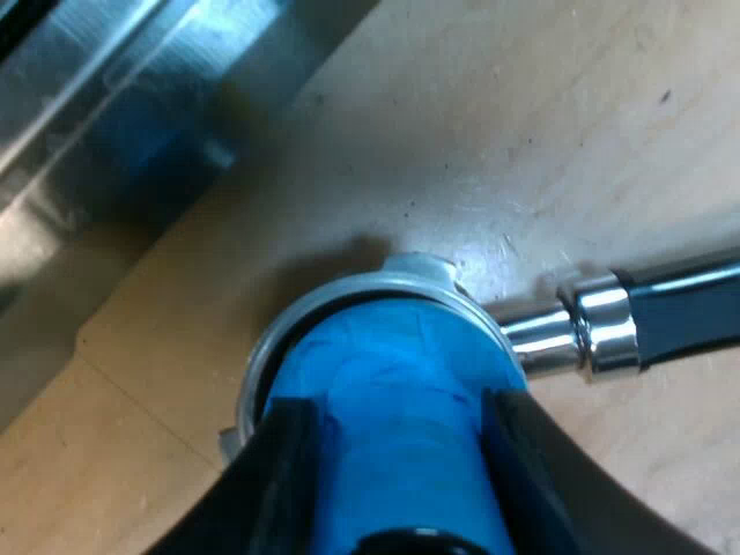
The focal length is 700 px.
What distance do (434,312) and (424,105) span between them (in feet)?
0.230

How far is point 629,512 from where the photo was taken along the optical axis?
0.260ft

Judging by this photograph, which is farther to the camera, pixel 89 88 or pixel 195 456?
pixel 195 456

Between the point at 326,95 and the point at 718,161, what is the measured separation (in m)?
0.102

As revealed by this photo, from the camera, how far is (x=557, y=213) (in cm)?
18.1

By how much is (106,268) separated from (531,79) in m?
0.111

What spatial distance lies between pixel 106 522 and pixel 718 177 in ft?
0.590

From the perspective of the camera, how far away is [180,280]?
0.175m

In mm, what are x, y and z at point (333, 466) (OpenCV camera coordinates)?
(-6, 24, 97)

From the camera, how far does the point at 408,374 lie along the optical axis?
0.382 feet

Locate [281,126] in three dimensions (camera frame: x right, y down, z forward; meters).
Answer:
(-0.024, -0.042, 0.173)

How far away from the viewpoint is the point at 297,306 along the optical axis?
0.452 ft

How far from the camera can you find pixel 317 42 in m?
0.143

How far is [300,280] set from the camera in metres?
0.177

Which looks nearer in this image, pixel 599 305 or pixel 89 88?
pixel 89 88

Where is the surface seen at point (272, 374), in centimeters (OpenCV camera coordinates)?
(-2.1, 1.5, 13.6)

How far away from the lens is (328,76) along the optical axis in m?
0.173

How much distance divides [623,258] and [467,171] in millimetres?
47

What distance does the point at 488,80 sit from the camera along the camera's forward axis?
0.177 m

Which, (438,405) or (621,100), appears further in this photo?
(621,100)

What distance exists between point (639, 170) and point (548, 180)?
2.4 cm
